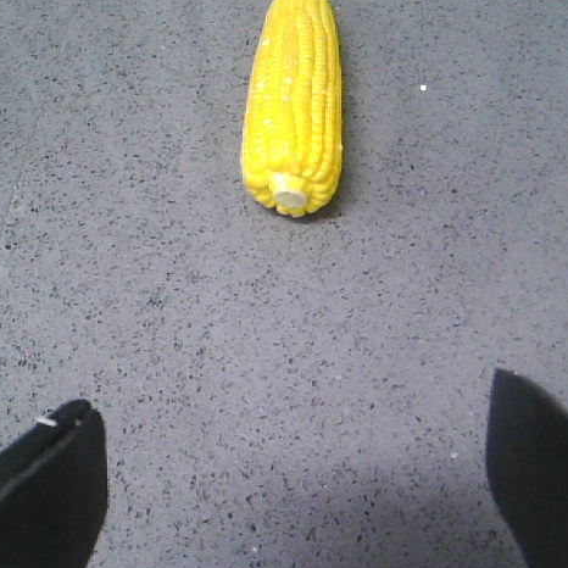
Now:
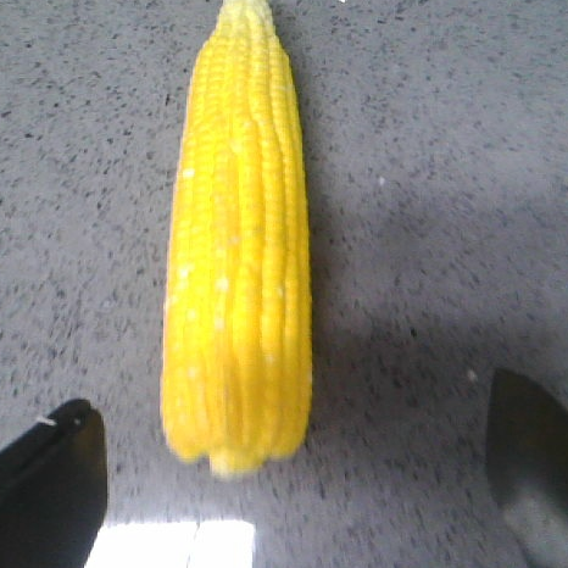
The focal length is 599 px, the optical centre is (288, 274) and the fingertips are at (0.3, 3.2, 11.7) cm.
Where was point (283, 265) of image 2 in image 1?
[326, 80]
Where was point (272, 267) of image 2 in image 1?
[319, 80]
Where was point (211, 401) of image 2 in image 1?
[278, 134]
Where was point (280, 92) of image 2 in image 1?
[325, 10]
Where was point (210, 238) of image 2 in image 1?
[280, 62]
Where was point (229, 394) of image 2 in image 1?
[291, 129]
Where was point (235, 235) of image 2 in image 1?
[296, 61]
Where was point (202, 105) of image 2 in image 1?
[277, 10]
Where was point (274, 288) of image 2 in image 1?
[320, 89]
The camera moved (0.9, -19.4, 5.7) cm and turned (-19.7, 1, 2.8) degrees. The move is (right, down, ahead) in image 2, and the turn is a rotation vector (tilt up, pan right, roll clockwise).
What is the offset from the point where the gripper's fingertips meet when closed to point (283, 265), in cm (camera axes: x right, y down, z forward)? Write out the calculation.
Match in image 1: (326, 80)
Lens distortion: small
Corrected for the turn = (326, 80) rotated by (19.7, -1, -2.8) degrees = (305, -190)
Disparity in y = -190 - 265 = -455 px
Pixels from centre = -190 - 274 = -464 px
Depth = (focal length * move down - pixels from centre * move ahead) / disparity = (599 * (-19.4) - (-464) * 5.7) / (-455) = (-11620.6 - (-2644.8)) / (-455) = -8975.8 / (-455) = 19.7 cm
Right of the camera = (x - centre x) * depth / focal length = (283 - 288) * 19.7 / 599 = -0.2 cm
Down from the camera = (y - centre y) * depth / focal length = (265 - 274) * 19.7 / 599 = -0.3 cm
Offset = (right, down, depth) - fingertips = (-0.2, -0.3, 19.7) - (0.3, 3.2, 11.7) = (-0.5, -3.5, 8.0) cm
Between the fingers? no
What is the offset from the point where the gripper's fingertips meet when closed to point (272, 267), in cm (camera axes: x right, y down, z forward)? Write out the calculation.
Match in image 1: (319, 80)
Lens distortion: small
Corrected for the turn = (319, 80) rotated by (19.7, -1, -2.8) degrees = (296, -189)
Disparity in y = -189 - 267 = -456 px
Pixels from centre = -189 - 274 = -463 px
Depth = (focal length * move down - pixels from centre * move ahead) / disparity = (599 * (-19.4) - (-463) * 5.7) / (-456) = (-11620.6 - (-2639.1)) / (-456) = -8981.5 / (-456) = 19.7 cm
Right of the camera = (x - centre x) * depth / focal length = (272 - 288) * 19.7 / 599 = -0.5 cm
Down from the camera = (y - centre y) * depth / focal length = (267 - 274) * 19.7 / 599 = -0.2 cm
Offset = (right, down, depth) - fingertips = (-0.5, -0.2, 19.7) - (0.3, 3.2, 11.7) = (-0.8, -3.4, 8.0) cm
Between the fingers? no
